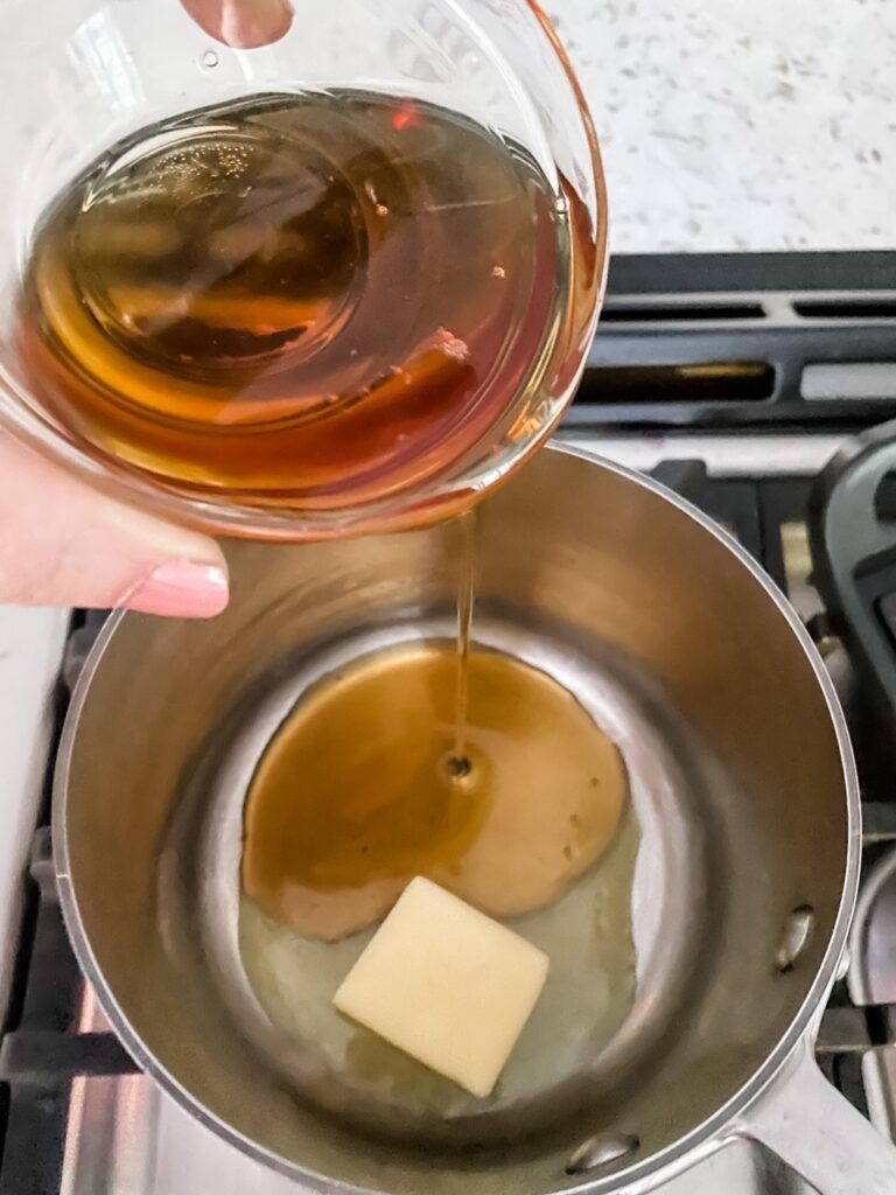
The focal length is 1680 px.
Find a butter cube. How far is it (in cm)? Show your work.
Pixel: (446, 986)
Edge pixels: (379, 929), (515, 1043)
Size in pixels = √((515 - 379)² + (1043 - 929)²) = 177 px
Actual size ≈ 4.0 cm
Distance = focal length · actual size / size in pixels = 1680 · 4.0 / 177 = 38.0 cm
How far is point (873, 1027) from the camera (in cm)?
32.6
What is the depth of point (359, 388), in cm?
31.0
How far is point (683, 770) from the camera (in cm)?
41.4
